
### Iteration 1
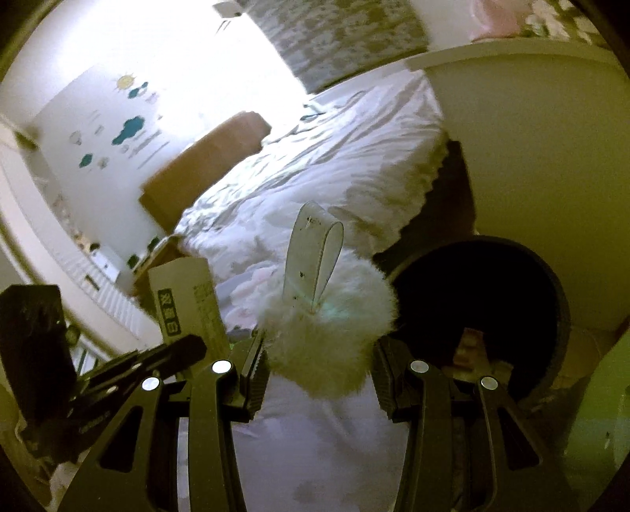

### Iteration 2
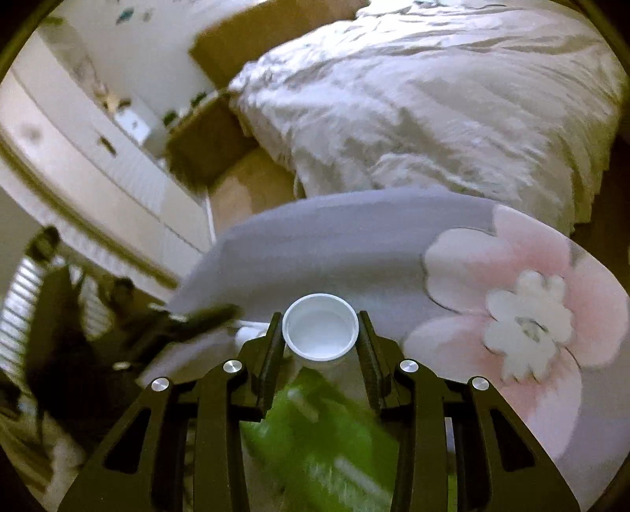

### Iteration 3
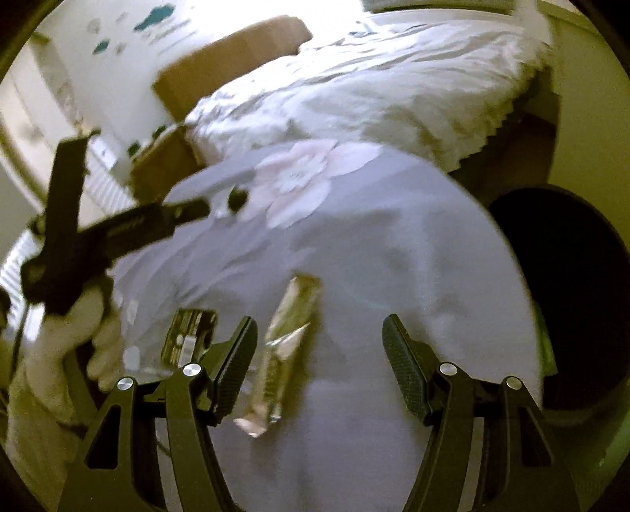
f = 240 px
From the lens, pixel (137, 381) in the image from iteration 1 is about 9.4 cm away.
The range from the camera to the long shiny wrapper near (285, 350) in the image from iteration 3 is 14.4 cm.
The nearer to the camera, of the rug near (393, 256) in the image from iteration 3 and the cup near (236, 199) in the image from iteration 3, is the rug.
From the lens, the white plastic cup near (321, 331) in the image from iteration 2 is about 11.8 cm away.
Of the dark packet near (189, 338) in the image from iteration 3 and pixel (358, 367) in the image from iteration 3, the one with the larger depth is the dark packet near (189, 338) in the image from iteration 3.
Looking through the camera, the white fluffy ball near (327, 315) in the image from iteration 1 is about 9.8 cm away.
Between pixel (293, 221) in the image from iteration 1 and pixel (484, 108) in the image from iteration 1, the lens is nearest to pixel (484, 108) in the image from iteration 1.
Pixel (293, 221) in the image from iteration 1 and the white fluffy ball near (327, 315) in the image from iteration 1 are 59.1 cm apart.
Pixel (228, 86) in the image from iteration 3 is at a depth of 152.8 cm.
